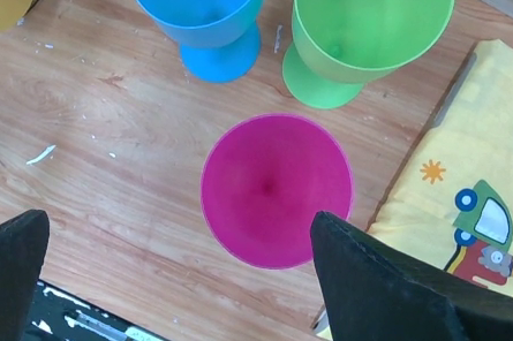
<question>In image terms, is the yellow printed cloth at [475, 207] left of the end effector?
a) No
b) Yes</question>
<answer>a</answer>
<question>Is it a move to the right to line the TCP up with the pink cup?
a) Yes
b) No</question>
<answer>a</answer>
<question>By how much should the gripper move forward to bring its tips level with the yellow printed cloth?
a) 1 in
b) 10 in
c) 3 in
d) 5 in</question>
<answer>d</answer>
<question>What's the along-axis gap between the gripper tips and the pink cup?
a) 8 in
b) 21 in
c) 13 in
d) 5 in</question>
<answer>d</answer>
